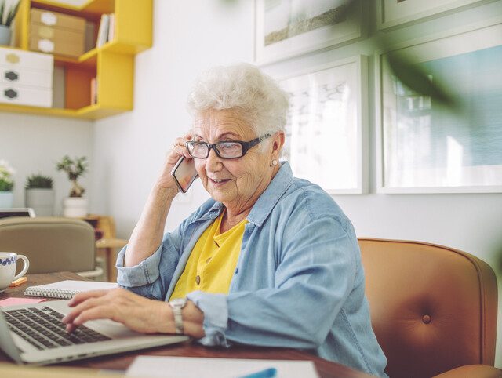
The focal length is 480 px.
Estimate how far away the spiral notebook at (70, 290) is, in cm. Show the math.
Endpoints: (28, 287), (117, 287)
Real span ≈ 22.2 cm
Span in pixels = 117 − 28 = 89 px
Depth = focal length × real span / span in pixels = 480 × 22.2 / 89 = 119.7 cm
